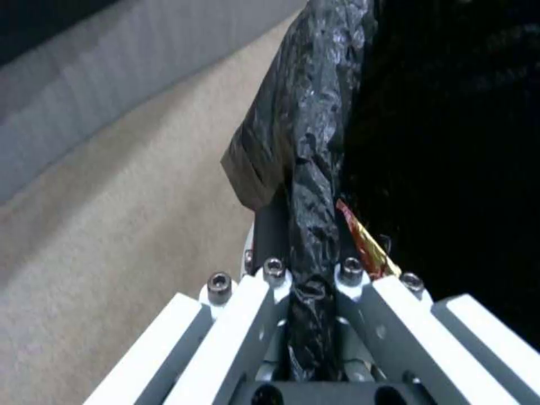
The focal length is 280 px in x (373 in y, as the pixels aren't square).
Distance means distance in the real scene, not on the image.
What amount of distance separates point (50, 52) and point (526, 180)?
58.8 centimetres

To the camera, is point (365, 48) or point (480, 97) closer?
point (365, 48)

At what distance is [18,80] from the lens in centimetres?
39.8

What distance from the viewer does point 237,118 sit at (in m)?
0.617

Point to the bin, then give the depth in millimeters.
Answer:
(314, 129), 111 millimeters

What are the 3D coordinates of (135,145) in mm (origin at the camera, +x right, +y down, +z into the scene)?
(-271, -84, 547)

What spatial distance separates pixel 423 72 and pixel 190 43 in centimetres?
54.1

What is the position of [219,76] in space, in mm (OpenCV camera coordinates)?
(-127, -232, 676)

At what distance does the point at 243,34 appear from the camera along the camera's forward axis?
0.718 metres

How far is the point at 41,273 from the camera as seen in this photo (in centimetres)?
41.6

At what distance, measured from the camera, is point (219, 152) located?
1.864 ft

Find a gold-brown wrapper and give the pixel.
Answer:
[365, 245]

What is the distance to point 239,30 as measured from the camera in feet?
2.292

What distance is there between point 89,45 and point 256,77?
1.185 ft

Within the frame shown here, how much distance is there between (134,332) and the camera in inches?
15.67

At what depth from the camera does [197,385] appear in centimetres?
6.0

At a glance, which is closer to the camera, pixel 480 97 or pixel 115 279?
pixel 480 97

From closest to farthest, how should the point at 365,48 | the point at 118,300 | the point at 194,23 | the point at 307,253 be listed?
the point at 307,253, the point at 365,48, the point at 118,300, the point at 194,23

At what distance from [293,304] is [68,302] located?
0.445m
